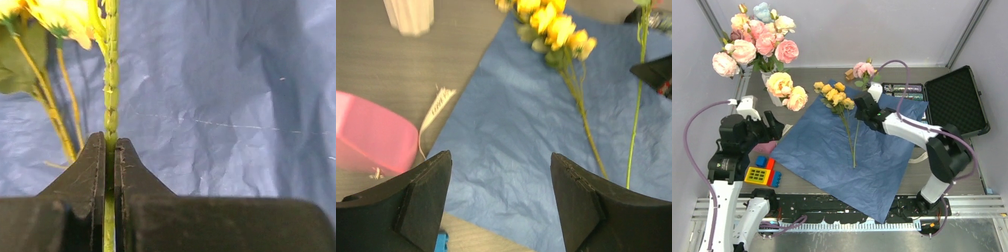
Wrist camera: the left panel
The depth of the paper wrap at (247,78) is 216 millimeters.
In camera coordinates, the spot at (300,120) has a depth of 189 millimeters.
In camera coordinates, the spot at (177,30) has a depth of 238 millimeters.
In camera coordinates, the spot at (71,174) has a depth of 96 millimeters.
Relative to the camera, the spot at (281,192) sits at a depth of 213 millimeters.
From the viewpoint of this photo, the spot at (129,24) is 246 millimeters away.
